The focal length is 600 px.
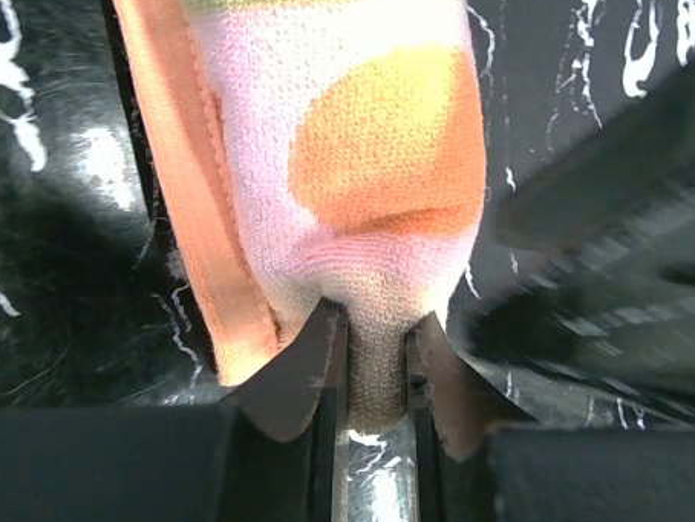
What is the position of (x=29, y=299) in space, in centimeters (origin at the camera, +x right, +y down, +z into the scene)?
(-6.9, 0.8, 13.5)

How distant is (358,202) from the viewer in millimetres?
119

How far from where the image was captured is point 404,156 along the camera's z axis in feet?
0.378

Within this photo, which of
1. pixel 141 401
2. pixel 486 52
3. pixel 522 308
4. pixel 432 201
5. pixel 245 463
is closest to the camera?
pixel 245 463

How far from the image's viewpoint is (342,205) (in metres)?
0.120

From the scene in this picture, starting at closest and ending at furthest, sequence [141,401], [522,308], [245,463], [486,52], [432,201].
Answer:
[245,463] → [522,308] → [432,201] → [141,401] → [486,52]

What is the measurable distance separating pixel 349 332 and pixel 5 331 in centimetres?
7.5

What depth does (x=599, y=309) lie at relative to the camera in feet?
0.300

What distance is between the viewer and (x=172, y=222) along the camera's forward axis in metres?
0.140

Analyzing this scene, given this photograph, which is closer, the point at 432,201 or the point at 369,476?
the point at 432,201

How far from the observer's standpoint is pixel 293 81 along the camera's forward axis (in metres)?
0.113

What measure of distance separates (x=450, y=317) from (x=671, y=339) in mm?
113

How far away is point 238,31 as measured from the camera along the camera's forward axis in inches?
4.38

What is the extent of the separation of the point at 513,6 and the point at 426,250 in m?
0.116

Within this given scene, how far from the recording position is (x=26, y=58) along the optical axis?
0.126 meters

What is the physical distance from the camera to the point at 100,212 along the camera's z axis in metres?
0.139

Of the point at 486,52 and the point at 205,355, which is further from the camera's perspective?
the point at 486,52

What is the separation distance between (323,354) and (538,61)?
146 mm

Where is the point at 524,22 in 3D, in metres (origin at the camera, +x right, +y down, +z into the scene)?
(0.060, -0.081, 0.195)

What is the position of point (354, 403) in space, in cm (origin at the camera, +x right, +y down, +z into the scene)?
(0.2, 3.1, 13.1)

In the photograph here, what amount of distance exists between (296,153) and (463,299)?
0.340 ft

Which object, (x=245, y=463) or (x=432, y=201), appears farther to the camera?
(x=432, y=201)

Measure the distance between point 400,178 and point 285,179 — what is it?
0.076ft
